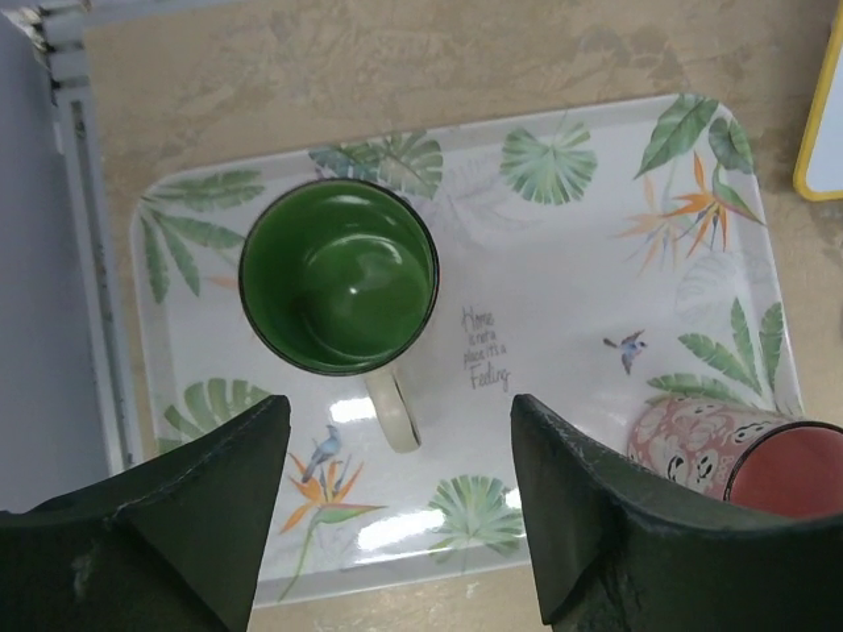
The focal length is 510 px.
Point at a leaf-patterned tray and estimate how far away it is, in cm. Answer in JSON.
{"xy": [610, 283], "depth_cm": 37.0}
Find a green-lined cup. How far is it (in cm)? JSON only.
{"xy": [337, 260], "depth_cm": 35.8}
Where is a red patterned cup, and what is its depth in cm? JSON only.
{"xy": [742, 454], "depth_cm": 24.7}
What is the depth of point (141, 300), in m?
0.367
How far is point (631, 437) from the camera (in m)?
0.361
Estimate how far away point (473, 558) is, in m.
0.360
